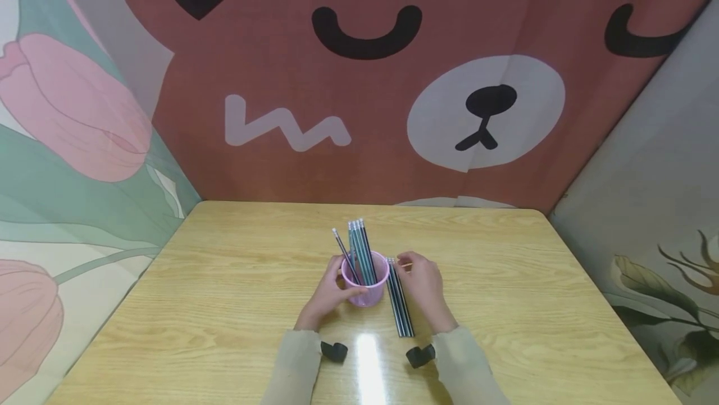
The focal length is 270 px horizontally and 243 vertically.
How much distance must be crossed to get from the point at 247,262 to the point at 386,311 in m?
0.337

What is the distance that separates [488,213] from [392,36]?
55.7 cm

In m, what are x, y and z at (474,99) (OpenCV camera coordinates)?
(0.241, -0.235, 0.543)

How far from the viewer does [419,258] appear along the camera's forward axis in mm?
476

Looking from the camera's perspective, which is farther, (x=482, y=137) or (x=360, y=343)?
(x=482, y=137)

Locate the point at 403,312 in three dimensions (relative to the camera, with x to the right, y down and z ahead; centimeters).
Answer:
(9.1, 23.7, 51.7)

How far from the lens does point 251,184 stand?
0.742m

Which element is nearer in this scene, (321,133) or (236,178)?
(321,133)

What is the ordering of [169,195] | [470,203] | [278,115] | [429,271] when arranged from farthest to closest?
[470,203]
[169,195]
[278,115]
[429,271]

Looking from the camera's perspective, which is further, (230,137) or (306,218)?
(306,218)

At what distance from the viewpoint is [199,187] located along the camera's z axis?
0.774 metres

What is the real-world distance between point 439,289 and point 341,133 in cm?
41.1

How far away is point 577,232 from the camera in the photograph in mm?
652

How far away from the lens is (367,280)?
0.534m

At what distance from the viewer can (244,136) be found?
24.35 inches

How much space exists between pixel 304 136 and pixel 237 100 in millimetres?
157

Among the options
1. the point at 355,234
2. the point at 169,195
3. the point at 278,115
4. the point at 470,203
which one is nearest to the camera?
the point at 355,234

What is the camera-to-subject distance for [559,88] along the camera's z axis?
52.7 cm

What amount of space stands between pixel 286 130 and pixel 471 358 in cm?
58.1

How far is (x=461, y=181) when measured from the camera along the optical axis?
2.307ft

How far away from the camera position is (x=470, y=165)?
0.659 m

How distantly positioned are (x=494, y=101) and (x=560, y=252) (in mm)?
436

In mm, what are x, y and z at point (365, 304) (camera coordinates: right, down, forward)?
(18, 232, 544)
